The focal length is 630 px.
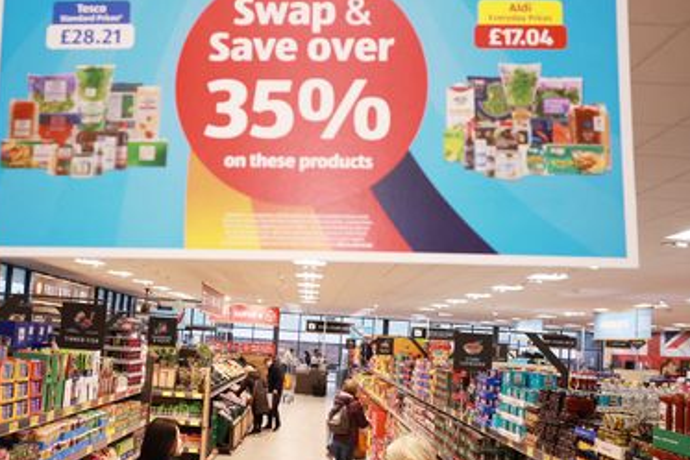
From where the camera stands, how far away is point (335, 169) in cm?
138

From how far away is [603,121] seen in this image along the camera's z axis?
1408 mm

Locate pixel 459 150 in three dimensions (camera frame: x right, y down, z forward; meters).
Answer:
(0.23, -0.16, 1.40)

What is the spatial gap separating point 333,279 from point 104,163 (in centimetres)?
1538

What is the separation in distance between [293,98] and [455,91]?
1.16ft

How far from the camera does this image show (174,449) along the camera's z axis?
12.3ft

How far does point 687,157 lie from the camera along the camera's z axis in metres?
5.70

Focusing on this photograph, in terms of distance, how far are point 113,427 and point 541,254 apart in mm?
5376

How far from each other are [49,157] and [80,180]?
9 cm

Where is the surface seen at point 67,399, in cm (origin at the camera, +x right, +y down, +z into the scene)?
(-207, 126, 436)

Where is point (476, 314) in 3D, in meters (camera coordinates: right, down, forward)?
(5.80, 4.00, 29.22)

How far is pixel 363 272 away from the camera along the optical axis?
14.6 m

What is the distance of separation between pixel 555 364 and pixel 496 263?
15.2 feet

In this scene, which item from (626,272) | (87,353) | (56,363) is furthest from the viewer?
(626,272)

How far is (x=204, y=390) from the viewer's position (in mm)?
8508

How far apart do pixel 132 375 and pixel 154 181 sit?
5.84m

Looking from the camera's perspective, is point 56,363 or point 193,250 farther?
point 56,363

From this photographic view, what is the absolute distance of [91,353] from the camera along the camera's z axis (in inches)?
198

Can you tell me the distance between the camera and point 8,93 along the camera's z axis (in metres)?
1.37

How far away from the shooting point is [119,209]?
1.33m

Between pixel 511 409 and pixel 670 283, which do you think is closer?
pixel 511 409

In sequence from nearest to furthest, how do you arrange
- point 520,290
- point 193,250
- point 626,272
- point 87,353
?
point 193,250, point 87,353, point 626,272, point 520,290

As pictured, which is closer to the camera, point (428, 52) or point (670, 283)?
point (428, 52)
